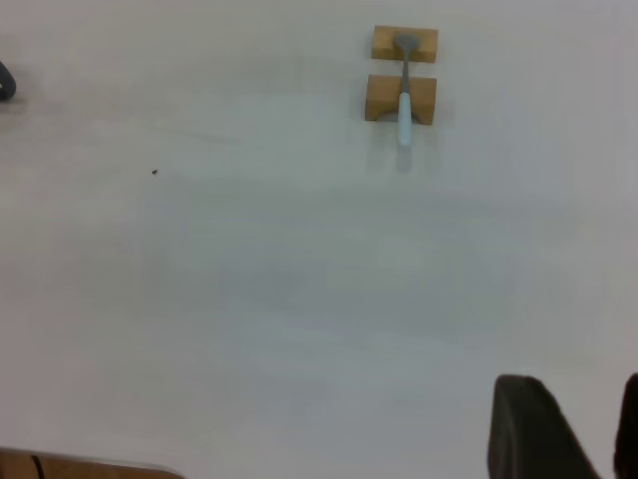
Input: Which of the two, the spot at (469,58) or the spot at (327,448), is further from the camera? Tell me briefly.
Output: The more distant is the spot at (469,58).
Input: What depth does the camera see the spot at (601,6) at (inches)? Tell me briefly.
Output: 25.6 in, roughly.
Input: Can you tell how far the spot at (468,126) is from the camera (inches)? Tell me briefly.
Output: Close to 22.9 in.
Input: From the camera, how far is the spot at (122,439) (inches)? Tell me briefly.
Output: 18.0 in or so.
Input: From the camera, how far is the spot at (177,290) (inches)? Tell me briefly.
Output: Around 20.2 in.
Input: Taking depth into account, what's the distance between the spot at (469,58) and the spot at (177,290) (inches)? Tell me briefly.
Output: I'd say 13.7 in.
